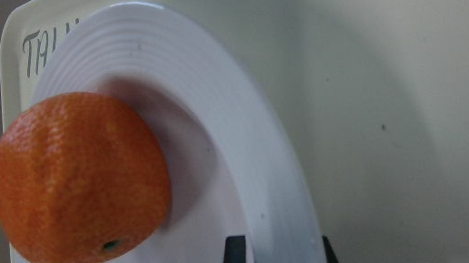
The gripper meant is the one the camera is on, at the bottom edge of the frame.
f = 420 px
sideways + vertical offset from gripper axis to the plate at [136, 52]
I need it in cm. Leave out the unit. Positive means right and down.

[-5.6, -8.0]

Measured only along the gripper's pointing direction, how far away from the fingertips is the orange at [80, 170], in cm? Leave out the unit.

1.7

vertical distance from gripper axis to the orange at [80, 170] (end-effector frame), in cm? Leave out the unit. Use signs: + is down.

-3.2

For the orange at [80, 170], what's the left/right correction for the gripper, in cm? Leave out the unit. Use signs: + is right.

-7.9

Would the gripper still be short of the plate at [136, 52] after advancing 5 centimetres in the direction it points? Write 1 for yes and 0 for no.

0

